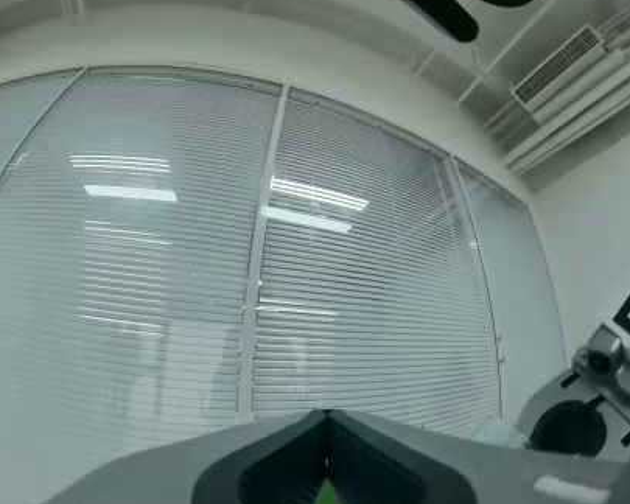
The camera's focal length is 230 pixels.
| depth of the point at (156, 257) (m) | 0.61 |
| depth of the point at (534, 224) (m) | 1.60 |
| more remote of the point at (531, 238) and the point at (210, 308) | point at (531, 238) |
